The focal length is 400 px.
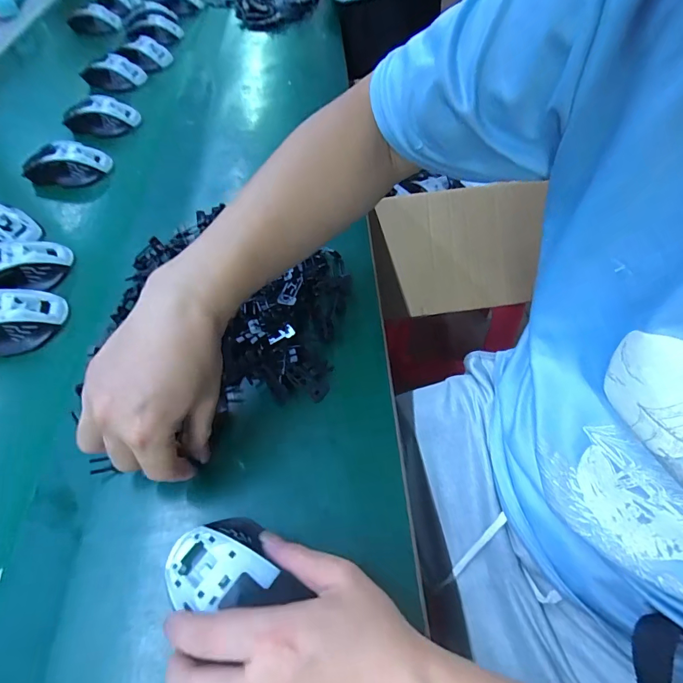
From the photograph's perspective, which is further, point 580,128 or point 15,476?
point 15,476

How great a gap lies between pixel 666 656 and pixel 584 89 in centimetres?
36.4

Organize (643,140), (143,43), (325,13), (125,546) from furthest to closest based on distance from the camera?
1. (325,13)
2. (143,43)
3. (125,546)
4. (643,140)

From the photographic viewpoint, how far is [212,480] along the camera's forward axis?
325 mm

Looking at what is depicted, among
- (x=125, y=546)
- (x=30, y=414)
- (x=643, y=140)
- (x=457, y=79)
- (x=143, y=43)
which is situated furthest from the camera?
(x=143, y=43)

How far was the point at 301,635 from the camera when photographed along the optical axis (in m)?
0.217

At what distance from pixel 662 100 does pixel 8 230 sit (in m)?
0.653

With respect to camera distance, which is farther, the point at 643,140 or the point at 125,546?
the point at 125,546

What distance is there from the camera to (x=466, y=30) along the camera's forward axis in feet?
0.793

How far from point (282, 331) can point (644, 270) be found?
0.285 meters

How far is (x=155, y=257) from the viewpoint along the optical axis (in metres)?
0.459

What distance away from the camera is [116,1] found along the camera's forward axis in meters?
1.011

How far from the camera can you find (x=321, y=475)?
0.326m

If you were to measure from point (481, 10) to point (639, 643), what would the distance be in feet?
1.413

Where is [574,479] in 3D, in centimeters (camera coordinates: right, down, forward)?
(18.1, 10.7, 30.9)

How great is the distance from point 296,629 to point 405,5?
1.056 meters

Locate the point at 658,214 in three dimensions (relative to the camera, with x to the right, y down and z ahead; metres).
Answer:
(0.176, -0.071, 0.222)

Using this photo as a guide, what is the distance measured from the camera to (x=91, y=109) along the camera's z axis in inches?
25.86

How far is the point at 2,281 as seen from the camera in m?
0.439

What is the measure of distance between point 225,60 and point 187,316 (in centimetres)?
75.6

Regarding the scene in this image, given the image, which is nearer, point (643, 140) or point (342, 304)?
point (643, 140)

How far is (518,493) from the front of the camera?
1.155 feet

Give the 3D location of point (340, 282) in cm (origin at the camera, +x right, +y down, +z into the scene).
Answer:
(-0.1, -6.4, 43.3)
